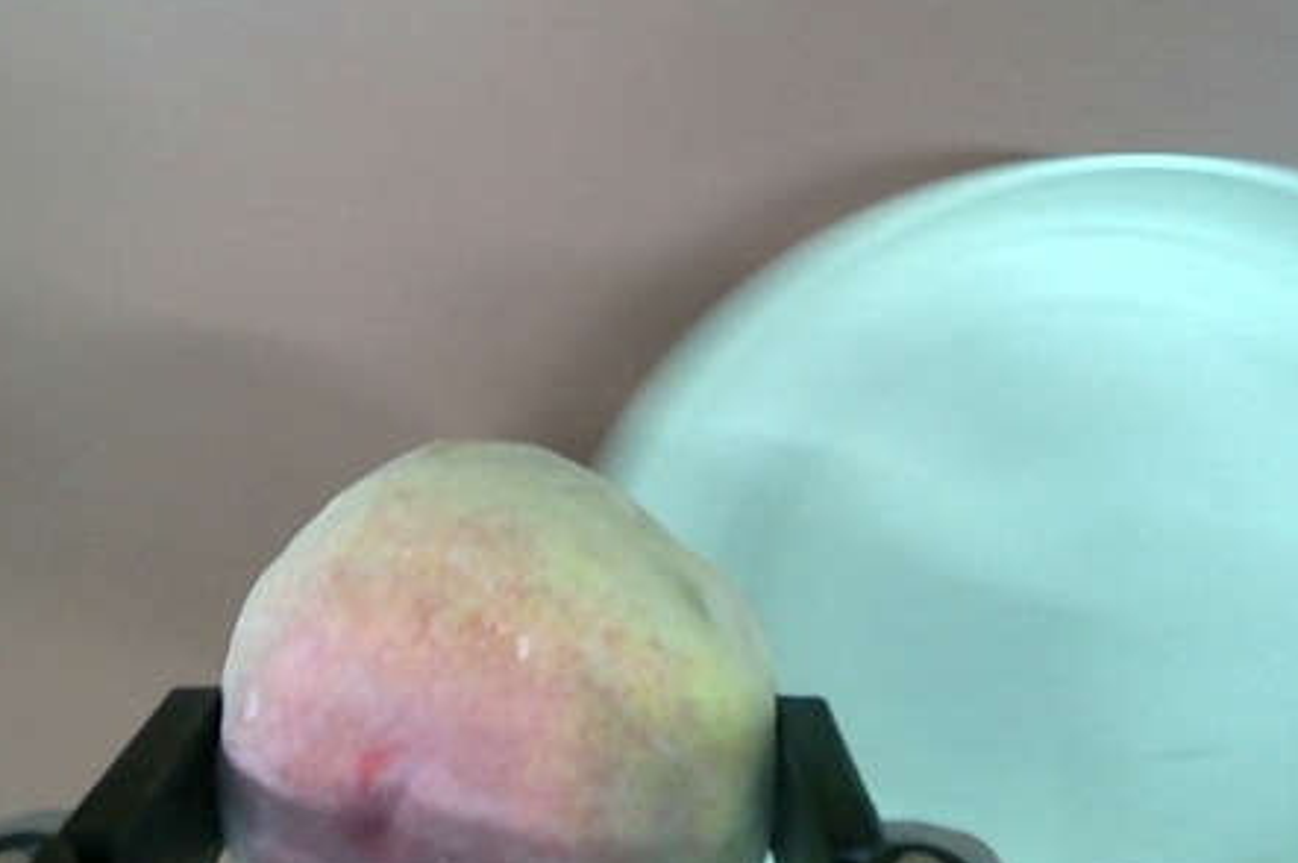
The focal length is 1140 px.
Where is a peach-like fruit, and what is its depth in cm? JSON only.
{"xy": [497, 714], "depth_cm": 12.5}
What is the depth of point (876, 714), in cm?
26.2
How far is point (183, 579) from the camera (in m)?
0.274
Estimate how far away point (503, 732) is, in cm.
12.4
